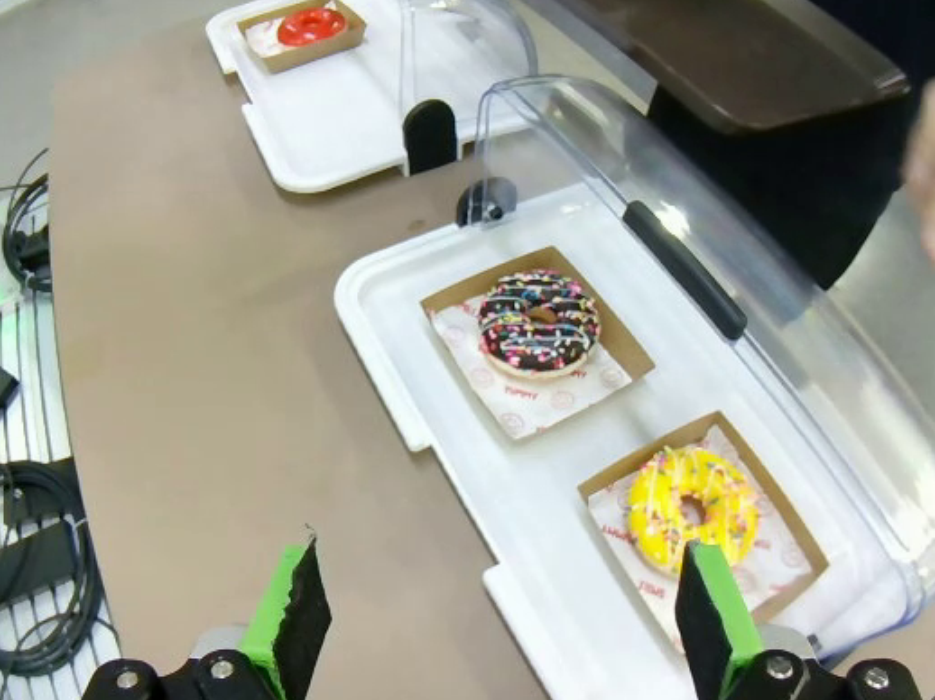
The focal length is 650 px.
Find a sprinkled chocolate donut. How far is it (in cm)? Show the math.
Location: (536, 318)
Opposite edges: (479, 322), (598, 322)
Size in the image = 598 - 479 = 119 px
Physical size ≈ 9.1 cm
Distance from the camera = focal length · physical size / size in the image = 650 · 9.1 / 119 = 49.7 cm
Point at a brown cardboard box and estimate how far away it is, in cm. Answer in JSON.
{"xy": [349, 38], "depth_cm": 73.1}
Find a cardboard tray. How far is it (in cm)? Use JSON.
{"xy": [694, 432], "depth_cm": 45.9}
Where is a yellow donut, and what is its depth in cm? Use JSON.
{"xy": [694, 473], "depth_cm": 43.0}
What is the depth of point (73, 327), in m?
0.521
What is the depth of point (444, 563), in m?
0.433
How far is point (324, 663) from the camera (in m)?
0.393
